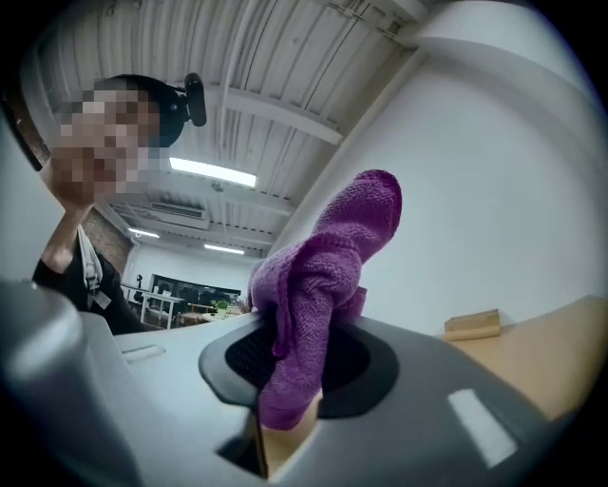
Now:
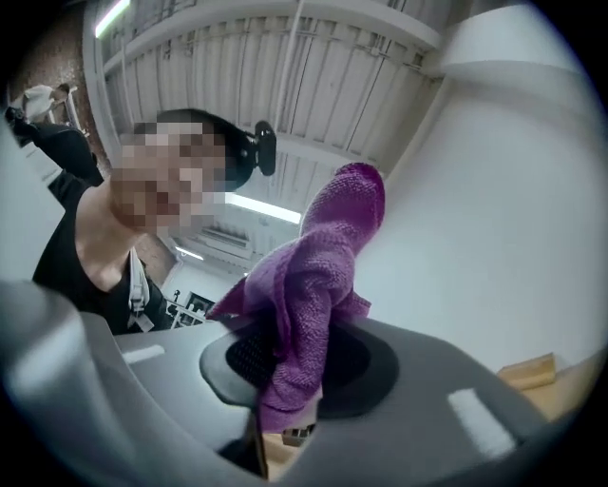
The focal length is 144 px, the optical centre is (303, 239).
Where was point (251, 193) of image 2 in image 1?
[201, 157]
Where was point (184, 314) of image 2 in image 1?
[152, 298]
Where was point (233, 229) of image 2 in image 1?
[186, 199]
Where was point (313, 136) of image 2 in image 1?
[269, 93]
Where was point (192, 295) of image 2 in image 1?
[155, 277]
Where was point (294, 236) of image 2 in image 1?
[251, 200]
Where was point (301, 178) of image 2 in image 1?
[256, 138]
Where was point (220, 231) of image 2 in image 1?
[173, 203]
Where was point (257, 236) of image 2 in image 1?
[213, 203]
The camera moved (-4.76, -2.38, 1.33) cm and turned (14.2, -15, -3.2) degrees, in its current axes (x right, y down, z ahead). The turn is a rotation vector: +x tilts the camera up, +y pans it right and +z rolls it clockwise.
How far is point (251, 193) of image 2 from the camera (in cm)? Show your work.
Same point in image 1: (201, 157)
Lens distortion: too large to triangulate
Depth ≈ 230.5 cm
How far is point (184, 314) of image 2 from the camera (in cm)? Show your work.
Same point in image 1: (152, 298)
Lens distortion: too large to triangulate
Depth ≈ 317.8 cm
